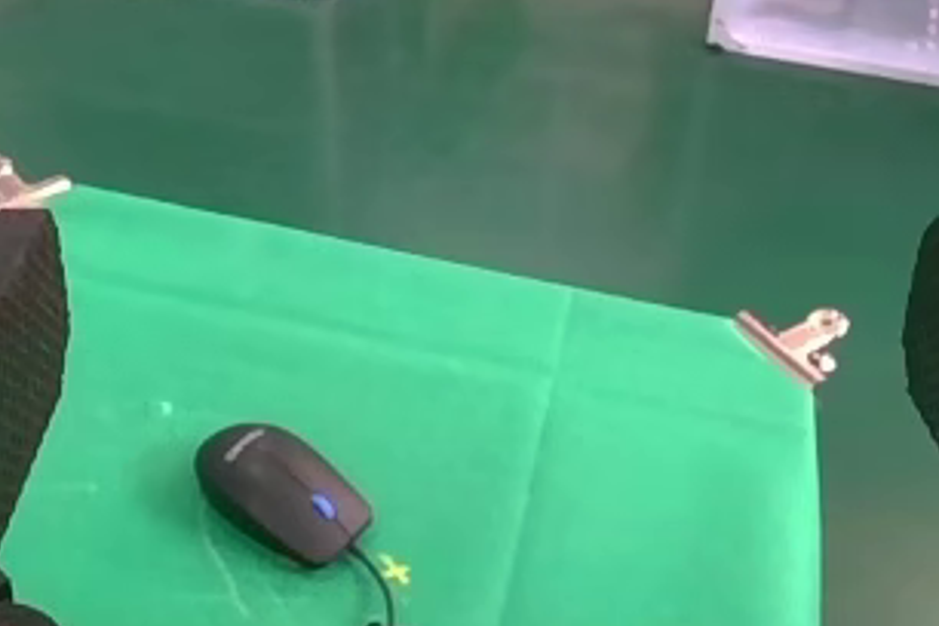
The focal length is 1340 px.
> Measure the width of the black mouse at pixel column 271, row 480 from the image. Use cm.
about 4.8 cm
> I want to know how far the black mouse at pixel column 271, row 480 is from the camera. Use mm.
about 607 mm
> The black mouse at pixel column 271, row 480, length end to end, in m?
about 0.079 m
